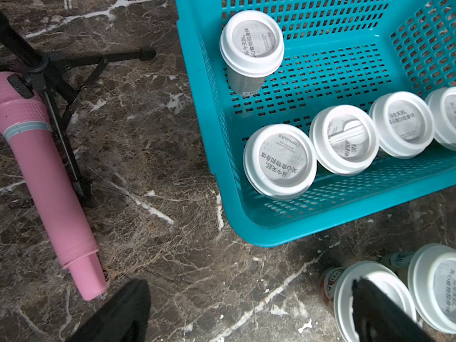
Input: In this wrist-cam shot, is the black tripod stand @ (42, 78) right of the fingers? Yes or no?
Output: no
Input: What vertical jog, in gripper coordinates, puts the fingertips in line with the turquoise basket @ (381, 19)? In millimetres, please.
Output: up: 100
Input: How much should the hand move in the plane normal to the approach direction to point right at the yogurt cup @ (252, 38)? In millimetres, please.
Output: right: 3; up: 79
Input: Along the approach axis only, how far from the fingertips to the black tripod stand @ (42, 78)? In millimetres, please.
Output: 157
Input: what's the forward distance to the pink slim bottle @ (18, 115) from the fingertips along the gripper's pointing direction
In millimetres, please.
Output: 162
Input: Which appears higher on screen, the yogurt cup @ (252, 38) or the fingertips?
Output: the yogurt cup @ (252, 38)
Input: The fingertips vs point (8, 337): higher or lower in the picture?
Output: higher
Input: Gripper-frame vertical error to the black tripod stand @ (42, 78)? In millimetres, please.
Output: up: 51
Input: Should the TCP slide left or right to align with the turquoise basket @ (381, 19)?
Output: right
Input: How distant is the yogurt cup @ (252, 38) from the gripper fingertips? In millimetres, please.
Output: 233
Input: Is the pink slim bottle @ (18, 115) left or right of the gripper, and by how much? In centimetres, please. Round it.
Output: left: 23
